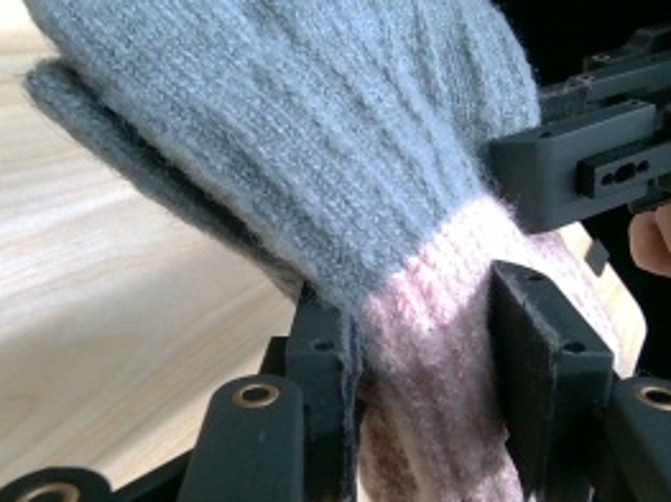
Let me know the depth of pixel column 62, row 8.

The distance from the camera to pixel column 62, row 8 is 8.0 cm.

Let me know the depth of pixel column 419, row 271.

The distance from the camera to pixel column 419, row 271 is 9.1 cm.

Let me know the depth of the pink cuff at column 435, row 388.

The distance from the camera to the pink cuff at column 435, row 388 is 8.8 cm.

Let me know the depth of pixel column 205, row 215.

The distance from the camera to pixel column 205, row 215 is 8.9 cm.

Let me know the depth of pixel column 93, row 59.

The distance from the camera to pixel column 93, row 59 is 7.8 cm.

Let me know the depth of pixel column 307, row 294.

The distance from the camera to pixel column 307, row 294 is 9.2 cm.

